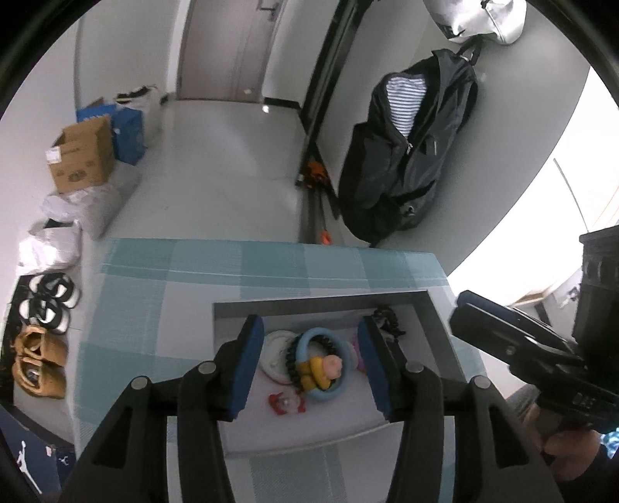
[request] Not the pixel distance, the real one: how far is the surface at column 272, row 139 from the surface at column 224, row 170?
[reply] 21 inches
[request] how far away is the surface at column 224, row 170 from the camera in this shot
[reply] 41 inches
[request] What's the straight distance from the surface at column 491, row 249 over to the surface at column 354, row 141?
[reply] 15 inches
